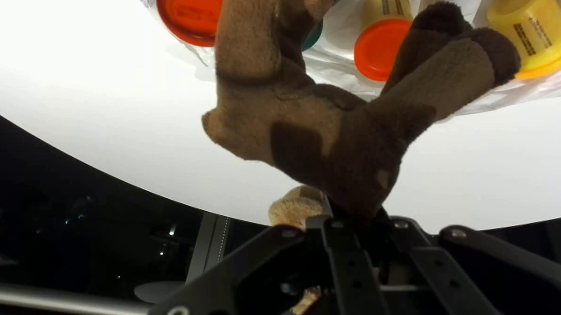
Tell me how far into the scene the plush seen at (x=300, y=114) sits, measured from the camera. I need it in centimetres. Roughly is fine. It's roughly 13 cm from the lens.
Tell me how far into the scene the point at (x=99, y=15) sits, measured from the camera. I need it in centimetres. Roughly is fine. It's roughly 33 cm from the lens.
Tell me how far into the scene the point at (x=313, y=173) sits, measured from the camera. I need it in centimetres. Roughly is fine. It's roughly 13 cm from the lens.
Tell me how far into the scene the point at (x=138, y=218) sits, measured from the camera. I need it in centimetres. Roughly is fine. It's roughly 297 cm from the lens.
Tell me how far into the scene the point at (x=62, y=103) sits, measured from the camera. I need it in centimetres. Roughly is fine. It's roughly 45 cm from the lens.
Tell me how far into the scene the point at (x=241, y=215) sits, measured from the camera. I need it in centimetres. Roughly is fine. It's roughly 66 cm from the lens.
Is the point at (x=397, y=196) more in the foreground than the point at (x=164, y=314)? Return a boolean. false
